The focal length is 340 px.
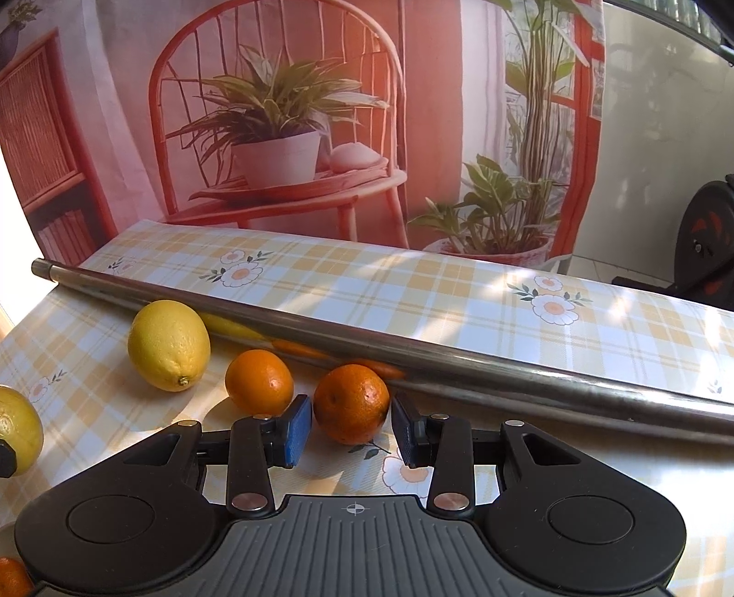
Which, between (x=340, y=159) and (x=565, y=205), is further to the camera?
(x=565, y=205)

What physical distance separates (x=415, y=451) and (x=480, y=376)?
79mm

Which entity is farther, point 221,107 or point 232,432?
point 221,107

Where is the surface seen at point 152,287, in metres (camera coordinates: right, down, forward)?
(-0.166, -0.028, 0.252)

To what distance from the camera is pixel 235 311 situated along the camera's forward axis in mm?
213

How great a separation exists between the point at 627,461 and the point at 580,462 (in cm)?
12.8

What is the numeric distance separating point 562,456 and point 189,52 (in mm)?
586

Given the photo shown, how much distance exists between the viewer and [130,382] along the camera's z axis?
0.213 meters

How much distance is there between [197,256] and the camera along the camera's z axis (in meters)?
0.342

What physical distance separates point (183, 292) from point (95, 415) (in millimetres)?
118

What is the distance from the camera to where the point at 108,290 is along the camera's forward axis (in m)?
0.274

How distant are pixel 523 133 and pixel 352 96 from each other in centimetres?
34.6

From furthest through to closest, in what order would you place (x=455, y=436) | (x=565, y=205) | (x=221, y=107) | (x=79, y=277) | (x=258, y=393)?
(x=565, y=205), (x=221, y=107), (x=79, y=277), (x=258, y=393), (x=455, y=436)

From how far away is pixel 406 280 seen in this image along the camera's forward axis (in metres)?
0.272

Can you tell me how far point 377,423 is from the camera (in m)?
0.155

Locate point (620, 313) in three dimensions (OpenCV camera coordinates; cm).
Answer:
(22.0, -0.6, 21.6)

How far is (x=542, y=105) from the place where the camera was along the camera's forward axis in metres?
0.495

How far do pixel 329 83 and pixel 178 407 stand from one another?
484 millimetres

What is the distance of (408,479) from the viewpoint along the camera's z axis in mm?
152

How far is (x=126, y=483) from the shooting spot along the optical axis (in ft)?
0.174

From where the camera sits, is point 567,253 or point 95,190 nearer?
point 95,190

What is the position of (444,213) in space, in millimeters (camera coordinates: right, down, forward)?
(184, -214, 641)

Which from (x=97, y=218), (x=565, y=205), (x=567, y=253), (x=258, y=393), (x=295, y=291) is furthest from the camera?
(x=567, y=253)
